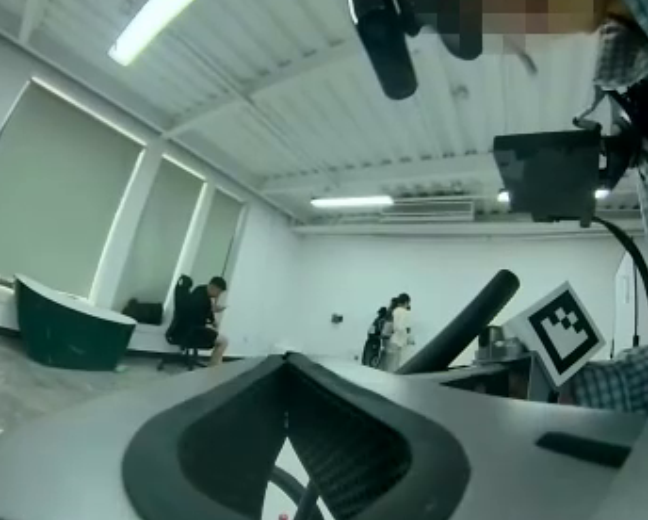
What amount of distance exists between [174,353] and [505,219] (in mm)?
5174

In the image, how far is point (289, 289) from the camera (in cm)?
564.2

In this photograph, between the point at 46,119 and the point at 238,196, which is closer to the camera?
the point at 46,119

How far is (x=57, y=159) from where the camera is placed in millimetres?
2258

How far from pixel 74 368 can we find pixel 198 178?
2983 mm

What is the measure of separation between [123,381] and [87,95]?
333.7cm

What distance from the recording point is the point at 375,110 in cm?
258.3

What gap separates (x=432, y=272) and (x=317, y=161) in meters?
2.487

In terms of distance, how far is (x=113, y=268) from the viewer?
296.5 cm

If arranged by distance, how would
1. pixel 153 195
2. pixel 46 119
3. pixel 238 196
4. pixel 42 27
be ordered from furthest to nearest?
1. pixel 238 196
2. pixel 153 195
3. pixel 46 119
4. pixel 42 27

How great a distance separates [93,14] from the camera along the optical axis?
1.435 metres

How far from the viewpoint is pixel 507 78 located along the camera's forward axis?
1902mm

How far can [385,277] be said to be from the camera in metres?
4.830

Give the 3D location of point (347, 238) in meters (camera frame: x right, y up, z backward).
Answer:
(0.441, 0.395, -5.300)

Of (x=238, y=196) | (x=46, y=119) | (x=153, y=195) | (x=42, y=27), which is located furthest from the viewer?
(x=238, y=196)

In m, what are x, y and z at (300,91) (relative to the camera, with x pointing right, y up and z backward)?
(-0.190, 1.621, -2.440)

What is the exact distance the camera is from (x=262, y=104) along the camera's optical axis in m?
2.666

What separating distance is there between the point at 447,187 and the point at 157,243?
4.033 m

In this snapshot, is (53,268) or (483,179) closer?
(53,268)

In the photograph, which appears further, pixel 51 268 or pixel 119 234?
pixel 119 234

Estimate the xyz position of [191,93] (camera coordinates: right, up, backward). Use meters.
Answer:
(-1.442, 1.834, -2.577)

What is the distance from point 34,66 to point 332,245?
529.5 cm

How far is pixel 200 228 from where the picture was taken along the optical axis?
394.2 cm
